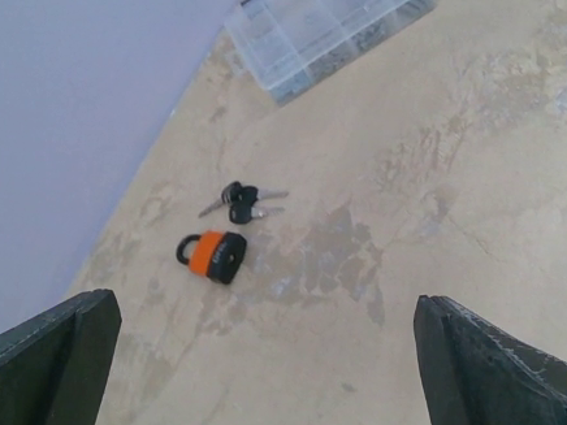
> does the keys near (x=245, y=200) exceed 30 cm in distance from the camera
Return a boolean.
True
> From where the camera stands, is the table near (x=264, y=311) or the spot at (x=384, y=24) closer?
table near (x=264, y=311)
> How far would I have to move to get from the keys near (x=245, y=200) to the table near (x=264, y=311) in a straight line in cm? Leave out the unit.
11.6
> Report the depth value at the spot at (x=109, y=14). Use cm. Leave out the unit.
58.3
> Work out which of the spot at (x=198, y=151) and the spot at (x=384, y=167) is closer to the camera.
spot at (x=384, y=167)
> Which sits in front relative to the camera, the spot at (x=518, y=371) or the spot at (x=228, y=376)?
spot at (x=518, y=371)
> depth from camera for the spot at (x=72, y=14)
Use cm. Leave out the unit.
54.8
